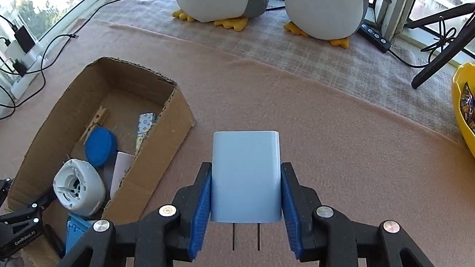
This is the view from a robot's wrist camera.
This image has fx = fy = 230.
Left/right direction to push the white charger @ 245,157 to the box @ 128,90: left.
The depth of the white charger relative to the box @ 128,90, from the camera's perspective: closer.
Sliding the white charger over to the box @ 128,90 would move it in the image in this vertical direction: up.
